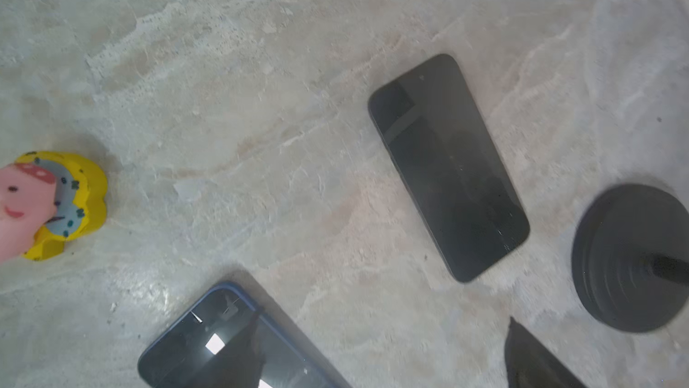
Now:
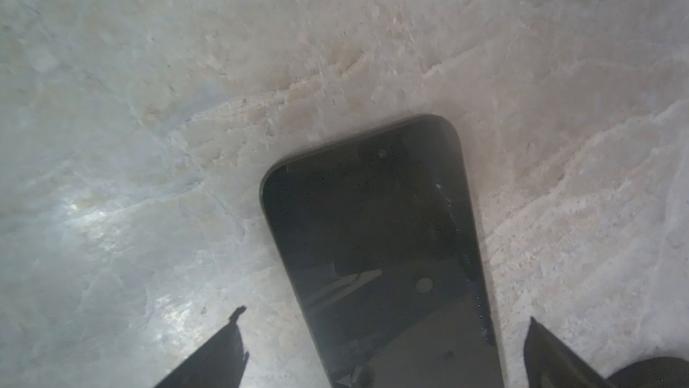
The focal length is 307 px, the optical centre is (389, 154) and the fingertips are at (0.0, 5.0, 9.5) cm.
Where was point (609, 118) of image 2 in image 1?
[534, 42]
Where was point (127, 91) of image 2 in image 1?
[301, 75]
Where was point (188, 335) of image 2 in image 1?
[340, 200]
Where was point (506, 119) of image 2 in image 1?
[478, 53]
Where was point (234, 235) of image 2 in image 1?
[356, 139]
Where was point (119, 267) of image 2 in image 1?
[305, 165]
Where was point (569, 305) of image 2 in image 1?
[548, 155]
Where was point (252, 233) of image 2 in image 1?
[364, 136]
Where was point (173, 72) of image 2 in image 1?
[320, 63]
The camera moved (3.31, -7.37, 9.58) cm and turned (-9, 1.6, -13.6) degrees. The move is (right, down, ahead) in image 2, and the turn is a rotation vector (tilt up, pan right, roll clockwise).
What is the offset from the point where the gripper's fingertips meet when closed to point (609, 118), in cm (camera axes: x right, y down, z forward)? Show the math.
Same point in image 1: (534, 42)
Lens distortion: small, but non-square pixels can throw off triangulation
Depth: about 12.6 cm
Right of the camera = (x - centre x) * depth / focal length = (609 - 389) * 12.6 / 307 = 9.0 cm
Down from the camera = (y - centre y) * depth / focal length = (118 - 154) * 12.6 / 307 = -1.5 cm
Offset = (right, down, depth) - fingertips = (9.0, -1.5, 12.6) - (0.0, 5.0, 9.5) = (9.0, -6.5, 3.1) cm
Between the fingers? no
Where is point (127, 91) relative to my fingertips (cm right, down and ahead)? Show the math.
Same point in image 1: (301, 75)
Lens distortion: small
Without the rotation = (301, 75) rotated by (9, -1.6, 13.6) degrees = (315, -1)
Parallax in x = 315 - 127 = 188 px
Pixels from centre = 315 - 389 = -74 px
Depth = (focal length * move right - pixels from centre * move ahead) / parallax = (307 * 3.31 - (-74) * 9.58) / 188 = (1016.17 - (-708.92)) / 188 = 1725.09 / 188 = 9.2 cm
Right of the camera = (x - centre x) * depth / focal length = (127 - 389) * 9.2 / 307 = -7.9 cm
Down from the camera = (y - centre y) * depth / focal length = (91 - 154) * 9.2 / 307 = -1.9 cm
Offset = (right, down, depth) - fingertips = (-7.9, -1.9, 9.2) - (0.0, 5.0, 9.5) = (-7.9, -6.9, -0.3) cm
Between the fingers? no
